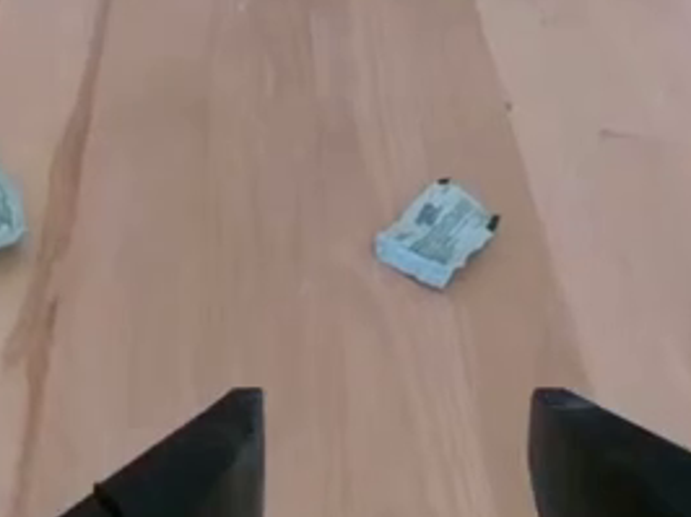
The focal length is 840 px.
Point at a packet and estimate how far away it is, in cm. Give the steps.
Pixel: (437, 232)
Opposite edges: (408, 208), (467, 267)
Apparent size = √((467 − 408)² + (267 − 208)²) = 83 px
Real size ≈ 3.4 cm
Distance = focal length × real size / apparent size = 840 × 3.4 / 83 = 34.4 cm
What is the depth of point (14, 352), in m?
0.26
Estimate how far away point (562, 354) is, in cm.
30.9
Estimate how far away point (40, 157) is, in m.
0.31
